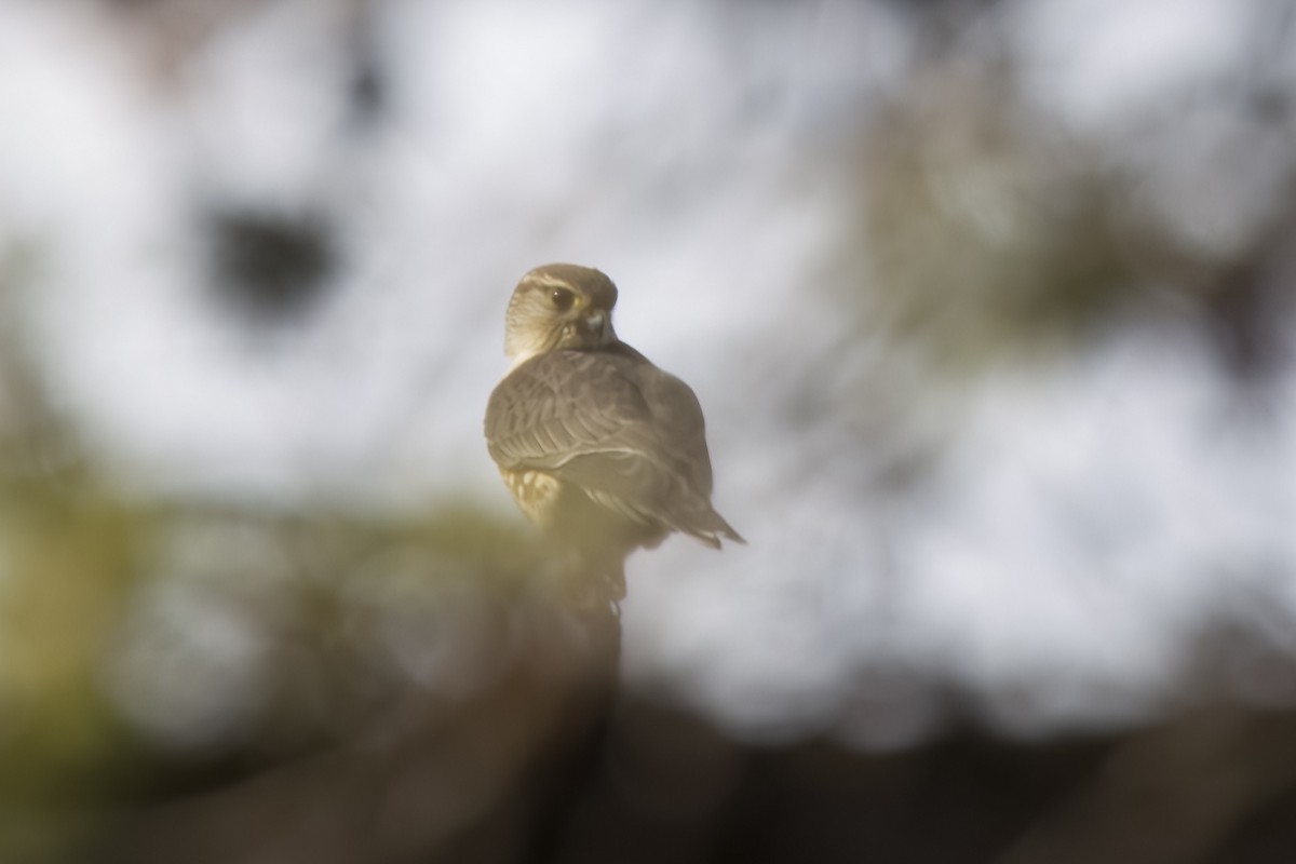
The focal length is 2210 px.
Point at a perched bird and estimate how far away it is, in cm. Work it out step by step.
Position in the image: (596, 430)
Endpoints: (529, 272), (643, 547)
Size in the image = √((643 - 529)² + (547 - 272)²) = 298 px
Real size ≈ 15.5 cm
Distance from the camera = focal length × real size / size in the image = 2210 × 15.5 / 298 = 114.9 cm
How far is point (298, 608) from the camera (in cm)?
81.7
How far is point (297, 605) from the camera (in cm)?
81.8
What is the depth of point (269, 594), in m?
0.81
